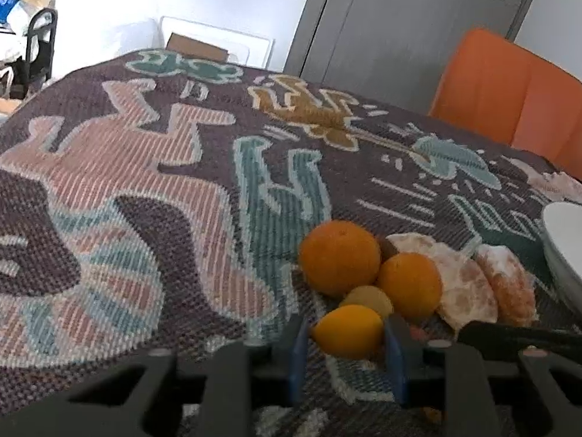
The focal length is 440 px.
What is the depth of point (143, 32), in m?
1.346
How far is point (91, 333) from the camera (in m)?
0.152
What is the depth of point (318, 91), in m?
0.513
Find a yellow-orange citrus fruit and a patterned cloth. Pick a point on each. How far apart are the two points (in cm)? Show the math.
Yellow-orange citrus fruit: pixel (339, 256), depth ≈ 21.5 cm
Patterned cloth: pixel (144, 206), depth ≈ 22.8 cm
Offset across the image ≈ 11.5 cm
Depth offset = 22.8 - 21.5 = 1.3 cm
Distance = √(offset across the image² + depth offset²) = √(11.5² + 1.3²) = 11.6 cm
